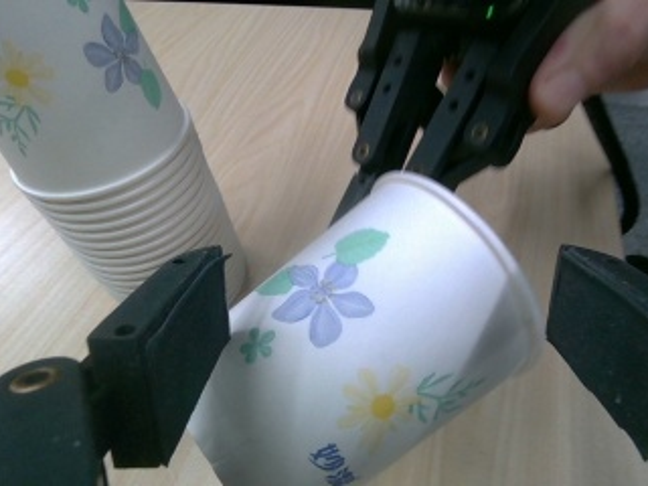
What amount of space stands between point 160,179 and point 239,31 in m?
0.371

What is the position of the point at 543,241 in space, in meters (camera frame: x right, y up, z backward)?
(0.129, 0.001, -0.252)

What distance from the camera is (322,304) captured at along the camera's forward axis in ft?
0.313

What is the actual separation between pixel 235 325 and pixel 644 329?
0.264ft

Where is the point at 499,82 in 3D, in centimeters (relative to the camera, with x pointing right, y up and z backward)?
(5.1, 4.7, -12.5)

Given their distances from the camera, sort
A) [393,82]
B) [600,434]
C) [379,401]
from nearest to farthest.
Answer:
[379,401] < [393,82] < [600,434]

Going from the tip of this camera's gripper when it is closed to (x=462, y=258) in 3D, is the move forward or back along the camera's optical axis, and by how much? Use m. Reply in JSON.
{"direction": "back", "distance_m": 0.020}

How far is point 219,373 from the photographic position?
9.9 cm

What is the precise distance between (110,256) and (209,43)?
1.162 feet

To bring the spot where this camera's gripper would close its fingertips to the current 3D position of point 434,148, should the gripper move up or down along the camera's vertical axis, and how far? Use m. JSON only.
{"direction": "up", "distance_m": 0.037}

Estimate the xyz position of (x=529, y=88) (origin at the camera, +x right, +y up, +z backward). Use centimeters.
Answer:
(6.1, 4.6, -12.8)

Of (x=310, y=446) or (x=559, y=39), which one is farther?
(x=559, y=39)

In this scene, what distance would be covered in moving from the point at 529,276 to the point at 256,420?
0.194 meters

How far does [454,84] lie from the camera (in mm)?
136

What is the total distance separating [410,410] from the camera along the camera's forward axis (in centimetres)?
11.1

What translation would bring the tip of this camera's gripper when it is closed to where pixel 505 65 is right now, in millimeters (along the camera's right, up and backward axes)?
(38, 59, -12)

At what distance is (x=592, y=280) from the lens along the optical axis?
80mm

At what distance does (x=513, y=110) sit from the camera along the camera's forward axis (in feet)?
0.417

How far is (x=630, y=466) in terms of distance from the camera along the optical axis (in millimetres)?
172

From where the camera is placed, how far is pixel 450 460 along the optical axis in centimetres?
18.3

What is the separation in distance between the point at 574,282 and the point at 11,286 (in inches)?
11.96

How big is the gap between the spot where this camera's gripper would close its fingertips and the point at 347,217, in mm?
18

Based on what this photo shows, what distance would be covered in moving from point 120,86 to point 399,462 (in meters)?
0.181

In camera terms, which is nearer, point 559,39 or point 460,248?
point 460,248

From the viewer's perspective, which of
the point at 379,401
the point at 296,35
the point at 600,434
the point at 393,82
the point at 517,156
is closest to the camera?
the point at 379,401

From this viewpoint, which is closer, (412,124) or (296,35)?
(412,124)

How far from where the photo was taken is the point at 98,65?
5.67 inches
